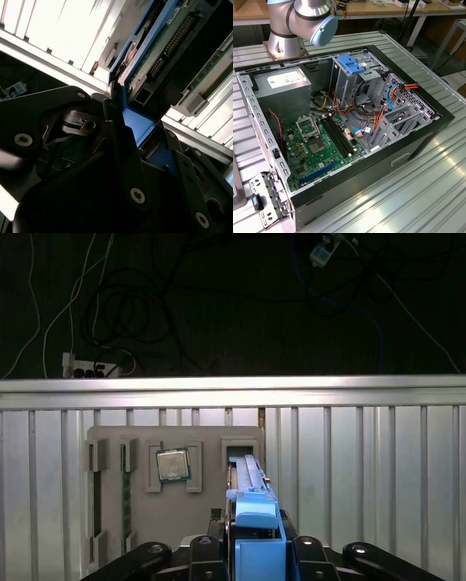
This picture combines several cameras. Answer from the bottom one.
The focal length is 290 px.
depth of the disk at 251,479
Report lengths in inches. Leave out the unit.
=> 7.0
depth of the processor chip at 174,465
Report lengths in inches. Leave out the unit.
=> 12.9
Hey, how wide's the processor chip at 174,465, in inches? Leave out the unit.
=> 1.4
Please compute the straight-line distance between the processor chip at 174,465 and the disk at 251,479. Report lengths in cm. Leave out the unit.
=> 17.1
